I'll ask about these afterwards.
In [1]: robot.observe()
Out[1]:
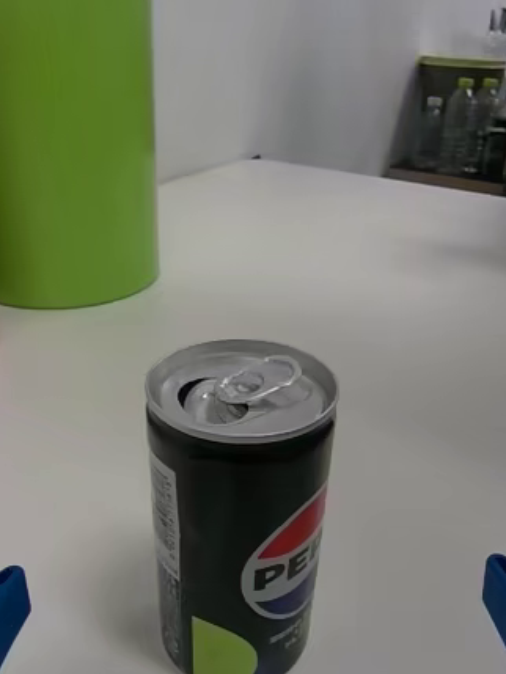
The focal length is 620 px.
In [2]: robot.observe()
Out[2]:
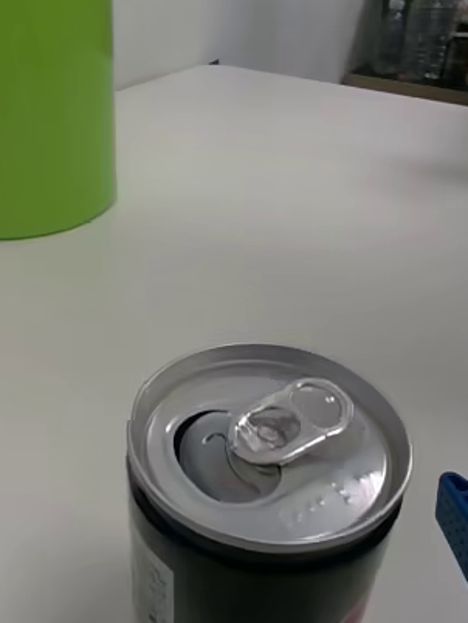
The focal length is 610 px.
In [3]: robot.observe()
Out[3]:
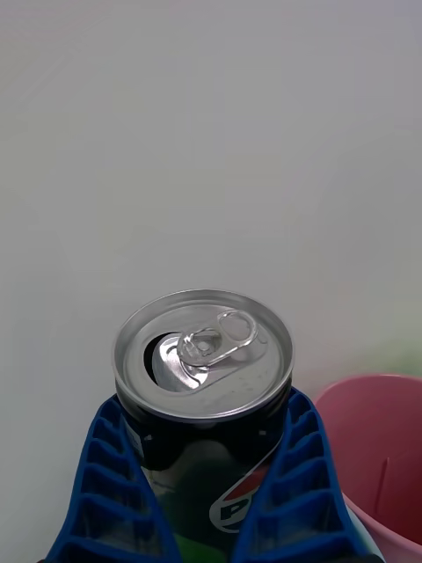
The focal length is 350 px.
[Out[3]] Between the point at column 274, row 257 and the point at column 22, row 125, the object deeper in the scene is the point at column 274, row 257.
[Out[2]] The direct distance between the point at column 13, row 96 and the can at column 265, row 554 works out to 32.1 centimetres.
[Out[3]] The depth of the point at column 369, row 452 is 35.0 centimetres.
